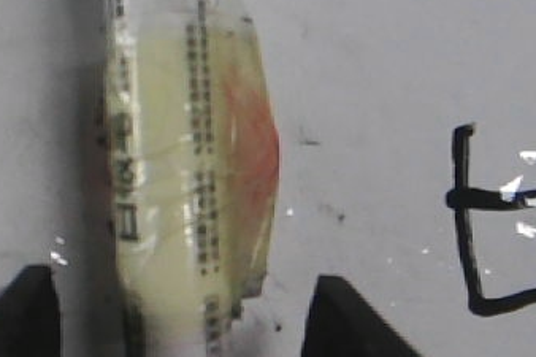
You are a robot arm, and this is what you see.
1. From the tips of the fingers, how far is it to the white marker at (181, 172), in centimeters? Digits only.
3
